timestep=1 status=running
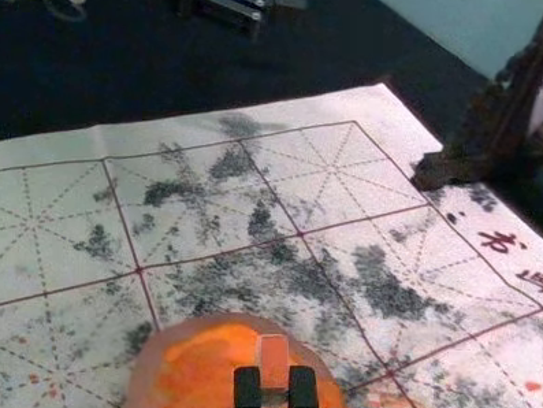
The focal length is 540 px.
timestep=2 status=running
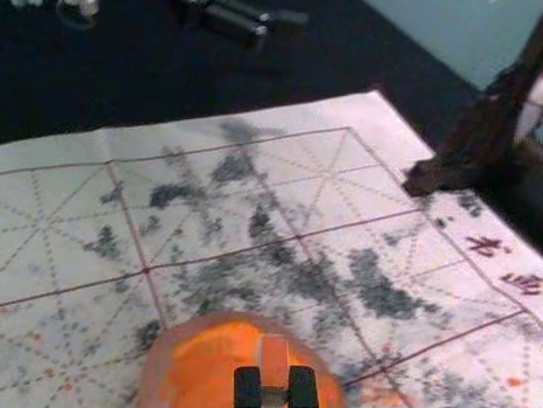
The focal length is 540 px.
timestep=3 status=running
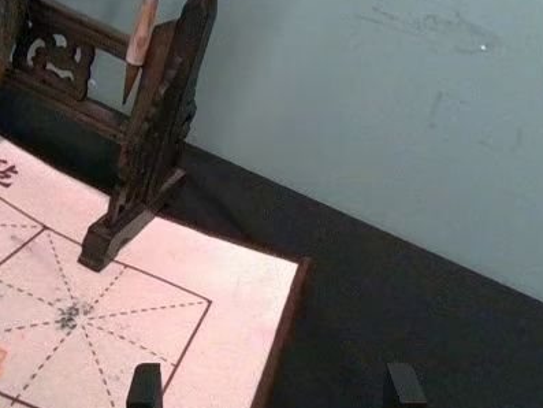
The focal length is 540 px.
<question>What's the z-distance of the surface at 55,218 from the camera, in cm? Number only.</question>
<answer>29.8</answer>
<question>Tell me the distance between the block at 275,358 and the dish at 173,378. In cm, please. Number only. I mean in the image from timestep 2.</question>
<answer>10.7</answer>
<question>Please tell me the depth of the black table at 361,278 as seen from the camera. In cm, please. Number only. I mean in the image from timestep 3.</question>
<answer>35.6</answer>
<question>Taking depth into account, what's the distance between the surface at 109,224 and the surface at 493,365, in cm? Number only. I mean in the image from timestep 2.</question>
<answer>23.0</answer>
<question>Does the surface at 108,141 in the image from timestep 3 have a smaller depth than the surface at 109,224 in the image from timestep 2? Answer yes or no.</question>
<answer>No.</answer>
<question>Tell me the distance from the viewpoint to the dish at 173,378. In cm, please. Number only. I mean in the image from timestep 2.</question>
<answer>24.4</answer>
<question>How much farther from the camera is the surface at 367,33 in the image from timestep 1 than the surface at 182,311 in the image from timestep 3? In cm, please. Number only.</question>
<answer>27.4</answer>
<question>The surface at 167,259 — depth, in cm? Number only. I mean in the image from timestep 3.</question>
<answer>30.3</answer>
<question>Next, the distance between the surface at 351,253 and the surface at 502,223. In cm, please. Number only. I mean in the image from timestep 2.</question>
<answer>12.0</answer>
